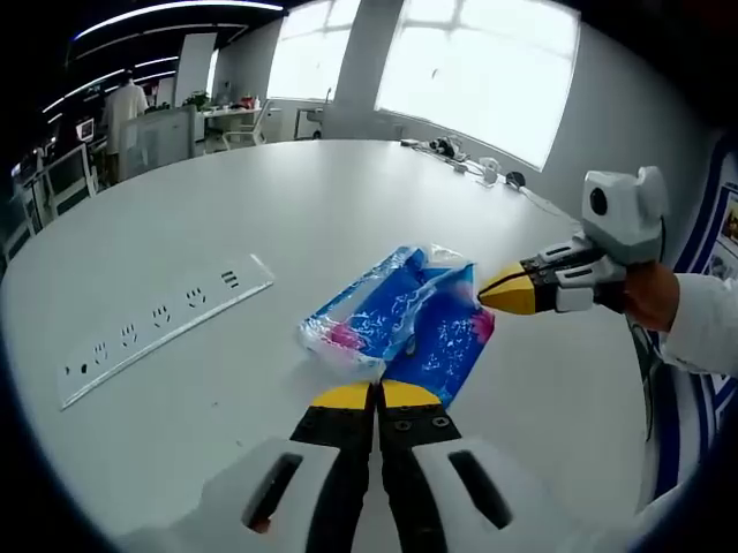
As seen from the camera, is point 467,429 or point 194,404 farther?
point 467,429

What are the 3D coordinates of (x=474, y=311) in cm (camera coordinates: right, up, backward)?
(7.9, -3.0, -18.2)

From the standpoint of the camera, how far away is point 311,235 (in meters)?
0.302

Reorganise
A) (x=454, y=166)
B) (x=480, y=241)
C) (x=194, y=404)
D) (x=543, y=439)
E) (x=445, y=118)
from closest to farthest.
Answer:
(x=194, y=404) < (x=543, y=439) < (x=480, y=241) < (x=454, y=166) < (x=445, y=118)

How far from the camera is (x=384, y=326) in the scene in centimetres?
15.4

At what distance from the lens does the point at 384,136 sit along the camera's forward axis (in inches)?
86.58

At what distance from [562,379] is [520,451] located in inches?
4.56

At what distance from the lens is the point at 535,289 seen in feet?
0.513

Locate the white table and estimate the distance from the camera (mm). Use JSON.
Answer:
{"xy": [287, 207], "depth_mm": 346}

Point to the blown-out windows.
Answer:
(461, 65)

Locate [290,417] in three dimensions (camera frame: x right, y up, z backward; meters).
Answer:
(-0.057, -0.095, -0.134)

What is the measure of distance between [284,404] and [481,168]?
4.767 feet

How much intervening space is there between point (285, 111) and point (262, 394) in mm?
3880

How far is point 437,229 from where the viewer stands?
1.311ft

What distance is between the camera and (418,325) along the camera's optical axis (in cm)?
15.6

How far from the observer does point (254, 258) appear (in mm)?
244

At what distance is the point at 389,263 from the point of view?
0.195 metres

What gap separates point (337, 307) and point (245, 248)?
0.543ft

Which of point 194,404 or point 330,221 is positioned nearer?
point 194,404
